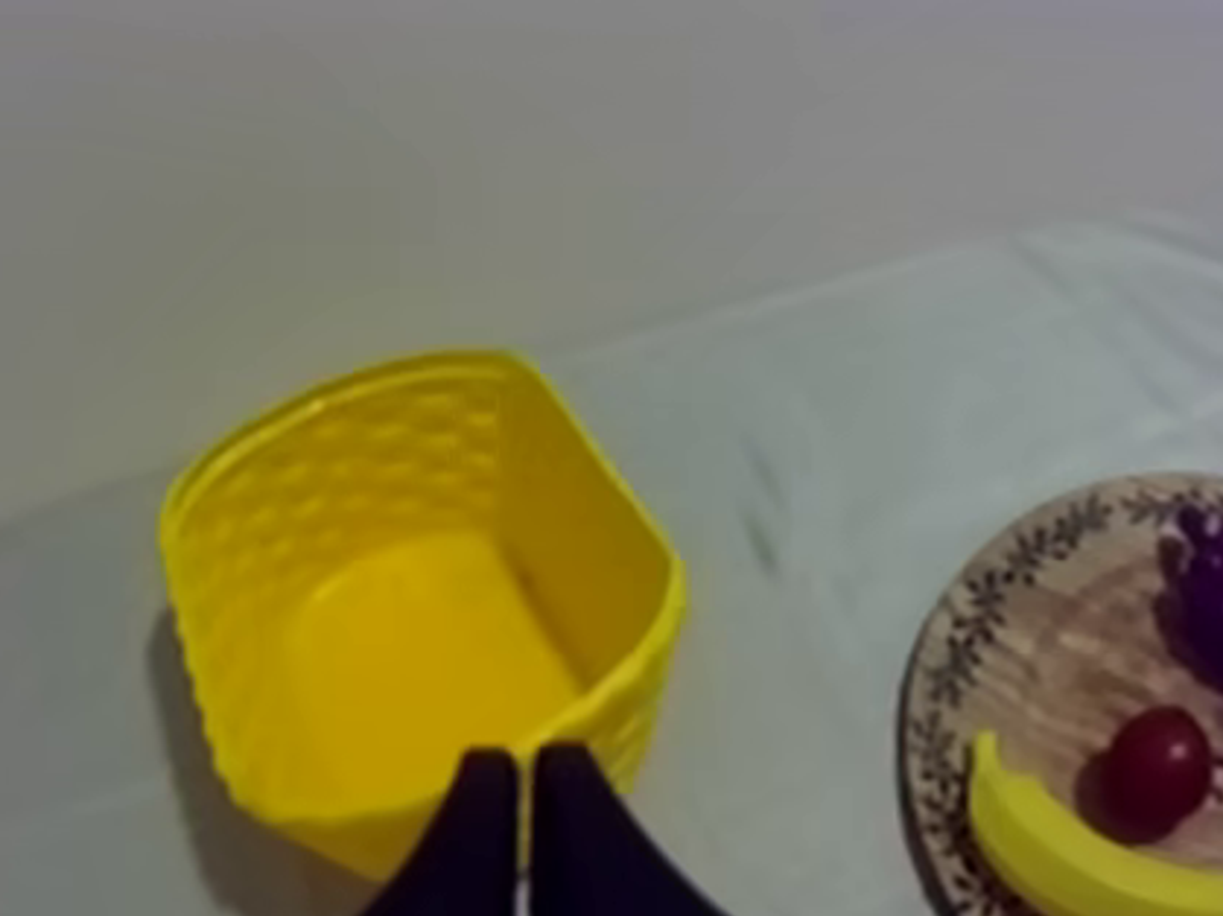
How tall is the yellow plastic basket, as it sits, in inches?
4.5 inches.

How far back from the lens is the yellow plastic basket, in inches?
23.4 inches.

